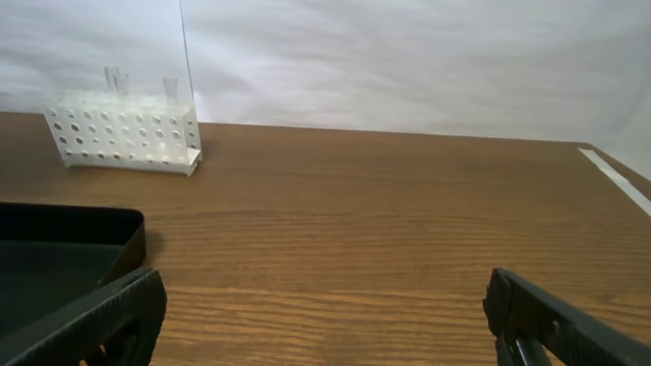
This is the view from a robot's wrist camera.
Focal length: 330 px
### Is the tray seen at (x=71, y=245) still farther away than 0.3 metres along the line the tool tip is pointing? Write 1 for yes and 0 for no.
0

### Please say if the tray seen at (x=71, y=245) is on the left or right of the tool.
left

